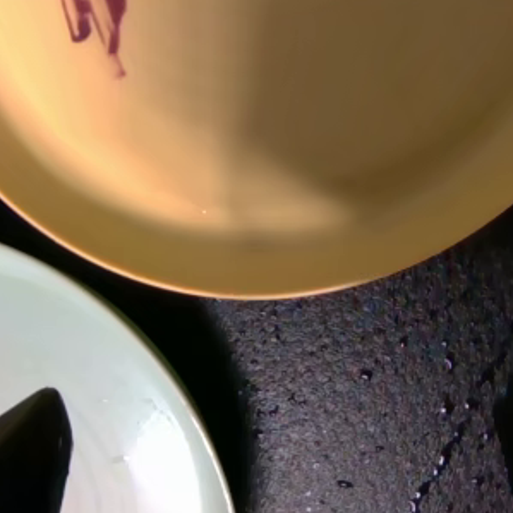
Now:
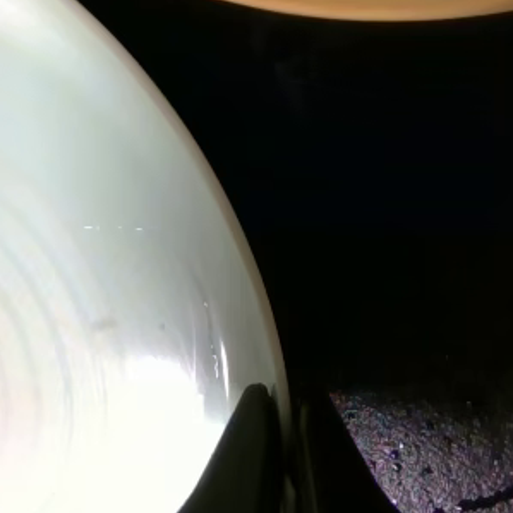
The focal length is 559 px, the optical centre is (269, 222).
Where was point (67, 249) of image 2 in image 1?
[89, 407]
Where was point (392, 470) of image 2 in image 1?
out of view
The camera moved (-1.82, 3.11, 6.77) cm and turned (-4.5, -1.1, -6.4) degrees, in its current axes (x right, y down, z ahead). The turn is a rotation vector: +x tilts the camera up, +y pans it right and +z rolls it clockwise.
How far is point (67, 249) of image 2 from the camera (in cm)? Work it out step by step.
Match in image 1: (89, 407)
Lens distortion: small
Corrected for the turn = (89, 407) rotated by (4.5, 1.1, 6.4) degrees = (88, 339)
Disparity in y = 339 - 249 = 90 px
Pixels from centre = 339 - 222 = 117 px
Depth = (focal length × move down - pixels from centre × move ahead) / disparity = (559 × 3.11 - 117 × 6.77) / 90 = (1738.49 - 792.09) / 90 = 946.4 / 90 = 10.5 cm
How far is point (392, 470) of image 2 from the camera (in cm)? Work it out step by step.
Match in image 1: out of view, so can't triangulate
Depth by eye ≈ 10.3 cm
